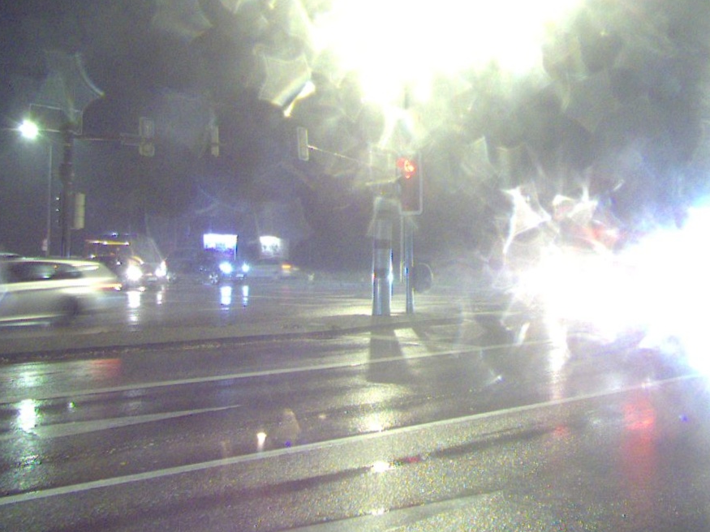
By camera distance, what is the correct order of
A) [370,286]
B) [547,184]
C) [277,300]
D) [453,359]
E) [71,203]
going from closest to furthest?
[453,359] < [370,286] < [277,300] < [71,203] < [547,184]

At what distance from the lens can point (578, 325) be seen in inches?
450

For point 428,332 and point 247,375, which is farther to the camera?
point 428,332

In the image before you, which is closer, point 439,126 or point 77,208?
point 439,126

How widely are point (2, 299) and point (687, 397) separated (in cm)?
1300

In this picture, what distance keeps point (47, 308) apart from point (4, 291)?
96 cm

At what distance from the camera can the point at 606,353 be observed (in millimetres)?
10891

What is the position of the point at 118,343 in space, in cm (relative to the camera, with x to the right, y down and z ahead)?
(-355, 112, 1199)

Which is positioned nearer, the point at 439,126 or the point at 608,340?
the point at 608,340

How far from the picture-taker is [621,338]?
36.1 ft

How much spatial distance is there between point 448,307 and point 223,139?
16780 mm

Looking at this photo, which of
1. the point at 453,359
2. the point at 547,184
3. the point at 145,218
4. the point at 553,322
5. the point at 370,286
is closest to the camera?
the point at 453,359

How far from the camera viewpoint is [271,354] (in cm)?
1071

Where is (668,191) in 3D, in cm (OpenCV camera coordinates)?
(1730, -397, 4445)

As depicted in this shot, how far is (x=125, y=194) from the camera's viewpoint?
199ft

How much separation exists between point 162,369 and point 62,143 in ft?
61.2

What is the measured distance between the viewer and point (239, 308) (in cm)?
1899

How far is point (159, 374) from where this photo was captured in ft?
29.8

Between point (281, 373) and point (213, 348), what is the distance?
3009mm

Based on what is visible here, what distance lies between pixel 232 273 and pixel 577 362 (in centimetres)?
3200

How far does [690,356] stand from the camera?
1046 centimetres

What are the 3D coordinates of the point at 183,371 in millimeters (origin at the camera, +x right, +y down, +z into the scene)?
(-2013, 1190, 9379)

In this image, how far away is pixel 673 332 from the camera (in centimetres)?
1360
